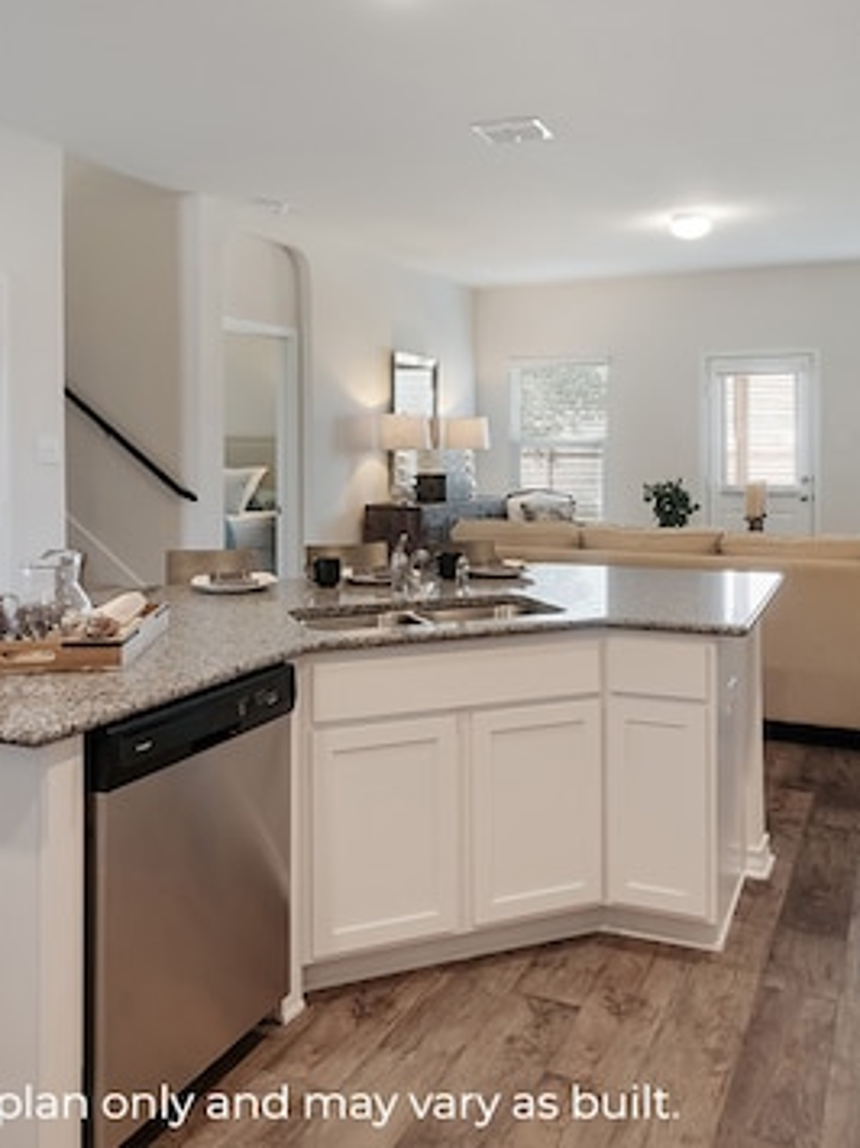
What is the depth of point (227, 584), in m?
3.258
